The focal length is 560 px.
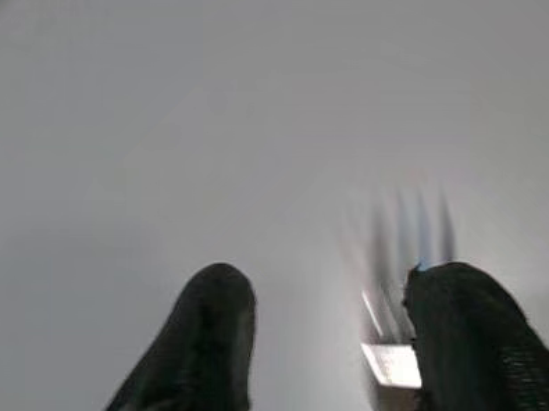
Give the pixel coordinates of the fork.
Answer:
(396,318)

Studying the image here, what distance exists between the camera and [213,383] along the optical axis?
71 millimetres

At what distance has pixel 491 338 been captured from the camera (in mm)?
71

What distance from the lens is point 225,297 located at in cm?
8.7

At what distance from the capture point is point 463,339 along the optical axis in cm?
7.4

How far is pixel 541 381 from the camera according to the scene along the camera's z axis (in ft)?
0.211

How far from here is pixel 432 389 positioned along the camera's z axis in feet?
0.265
